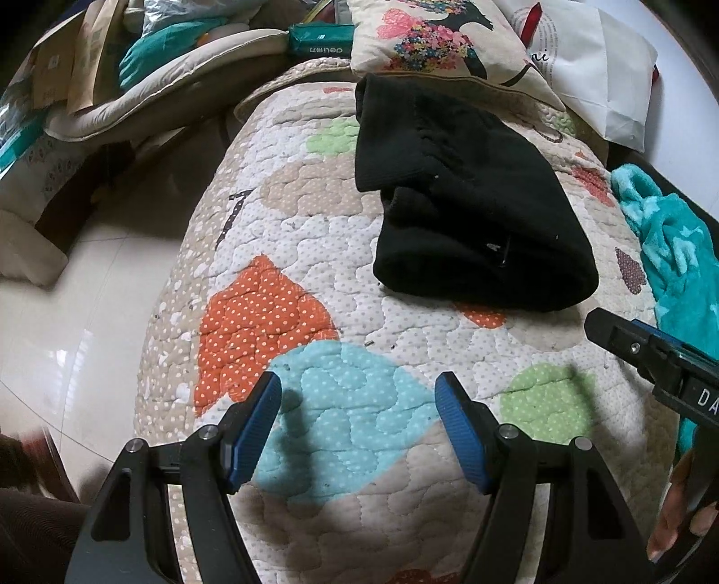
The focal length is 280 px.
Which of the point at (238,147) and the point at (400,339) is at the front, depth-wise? point at (400,339)
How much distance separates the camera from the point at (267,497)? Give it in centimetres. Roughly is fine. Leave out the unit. 10
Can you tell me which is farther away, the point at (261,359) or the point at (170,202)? point at (170,202)
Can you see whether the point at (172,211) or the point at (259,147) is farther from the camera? point at (172,211)
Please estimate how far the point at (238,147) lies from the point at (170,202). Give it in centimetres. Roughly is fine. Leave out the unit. 62
